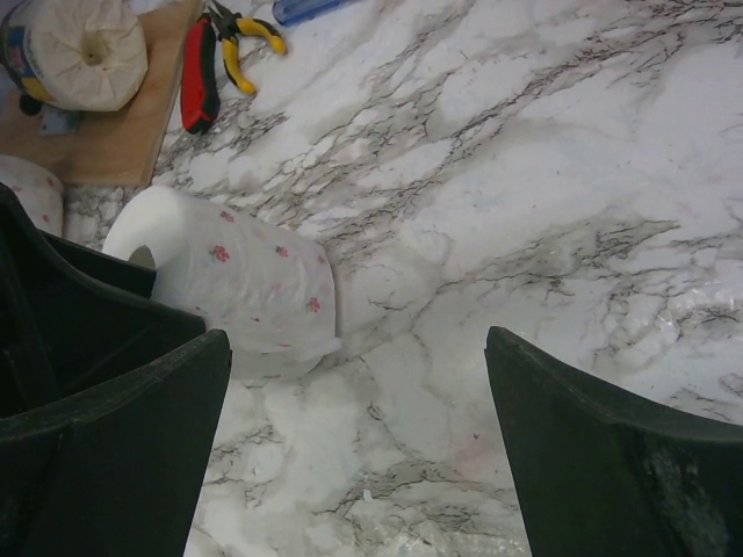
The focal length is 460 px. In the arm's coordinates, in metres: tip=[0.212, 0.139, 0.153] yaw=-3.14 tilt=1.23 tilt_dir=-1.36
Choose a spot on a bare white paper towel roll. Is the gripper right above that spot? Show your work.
Bare white paper towel roll: pixel (257, 279)
Spot straight below the gripper: (487, 375)
Gap right in the image ≈ -0.103 m
Gap up in the image ≈ 0.054 m
Image right, in the arm's axes = (cos(yaw), sin(yaw)) = (cos(-3.14), sin(-3.14)) = (-1.000, -0.002)
Image up, in the arm's axes = (-sin(yaw), cos(yaw)) = (0.002, -1.000)
Move = gap right × image right + gap up × image up = -0.103 × (-1.000, -0.002) + 0.054 × (0.002, -1.000) = (0.103, -0.054) m
Target = tip + move = (0.212, 0.139) + (0.103, -0.054) = (0.315, 0.085) m
Distance to move = √(0.103² + (-0.054)²) = 0.116 m
Lined up (within 0.02 m)? 0.116 ≥ 0.02, so no
